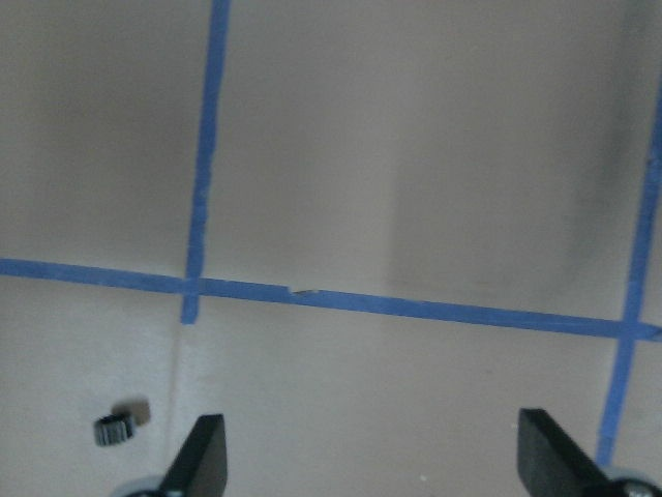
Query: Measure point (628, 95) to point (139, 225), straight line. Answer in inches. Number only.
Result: 10.8
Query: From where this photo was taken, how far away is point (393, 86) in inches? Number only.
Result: 10.2
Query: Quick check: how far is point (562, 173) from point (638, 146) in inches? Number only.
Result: 1.7
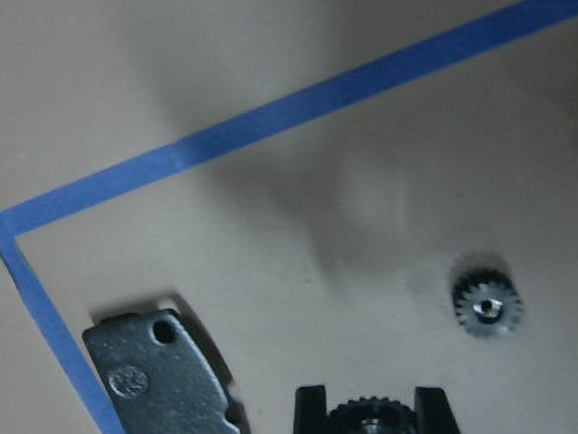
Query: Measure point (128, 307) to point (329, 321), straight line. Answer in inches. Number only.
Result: 2.8
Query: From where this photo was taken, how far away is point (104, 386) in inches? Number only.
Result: 8.9
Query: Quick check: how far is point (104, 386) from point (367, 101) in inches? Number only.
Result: 5.3
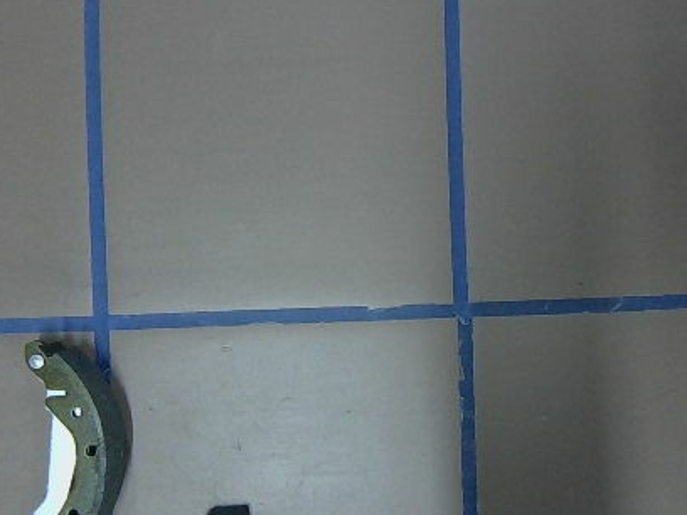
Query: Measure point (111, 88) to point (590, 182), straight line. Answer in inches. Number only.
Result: 12.8
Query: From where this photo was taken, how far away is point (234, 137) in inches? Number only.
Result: 20.8
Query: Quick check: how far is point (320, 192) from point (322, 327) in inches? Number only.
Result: 3.5
